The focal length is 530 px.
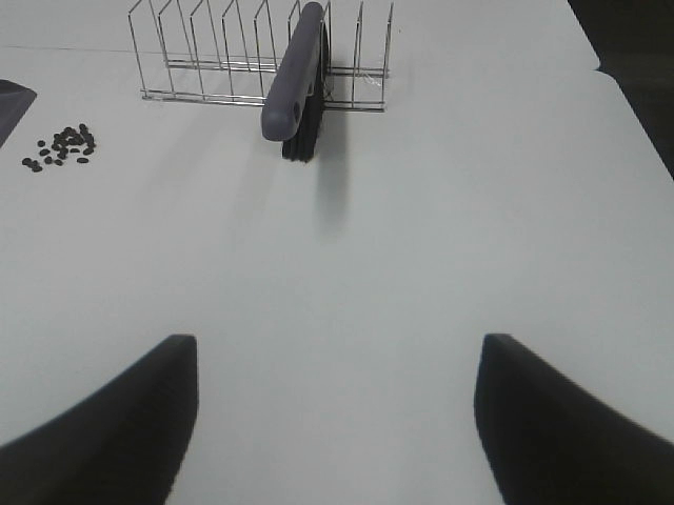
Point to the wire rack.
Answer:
(222, 63)

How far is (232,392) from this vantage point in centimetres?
38.7

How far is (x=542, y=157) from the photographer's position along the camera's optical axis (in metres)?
0.579

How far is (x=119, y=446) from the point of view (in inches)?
3.11

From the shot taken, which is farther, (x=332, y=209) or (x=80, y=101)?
(x=80, y=101)

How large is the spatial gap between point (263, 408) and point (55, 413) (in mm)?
147

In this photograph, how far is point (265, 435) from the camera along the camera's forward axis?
36.6 cm

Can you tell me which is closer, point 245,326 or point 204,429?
point 204,429

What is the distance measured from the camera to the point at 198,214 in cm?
51.4

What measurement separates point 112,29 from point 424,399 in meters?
0.694

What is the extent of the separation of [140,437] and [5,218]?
51.1 cm

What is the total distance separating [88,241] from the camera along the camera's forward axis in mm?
488

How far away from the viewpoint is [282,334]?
42.1 cm

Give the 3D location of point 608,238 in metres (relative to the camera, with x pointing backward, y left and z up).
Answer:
(-0.496, -0.253, -0.004)

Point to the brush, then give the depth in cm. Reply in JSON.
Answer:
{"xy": [297, 77], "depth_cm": 45.2}

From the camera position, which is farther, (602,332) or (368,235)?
(368,235)

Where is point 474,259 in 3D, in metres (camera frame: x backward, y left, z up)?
(-0.477, -0.124, -0.023)

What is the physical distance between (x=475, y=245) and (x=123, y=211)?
1.111 feet

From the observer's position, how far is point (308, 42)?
0.526m
